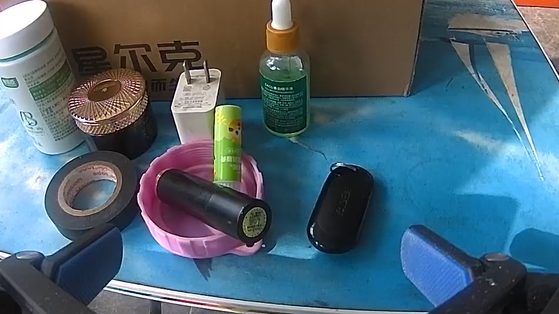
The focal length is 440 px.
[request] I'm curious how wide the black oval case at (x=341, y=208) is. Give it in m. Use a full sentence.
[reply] The black oval case at (x=341, y=208) has a width of 0.03 m.
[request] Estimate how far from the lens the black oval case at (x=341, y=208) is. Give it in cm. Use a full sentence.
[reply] The black oval case at (x=341, y=208) is at a depth of 24 cm.
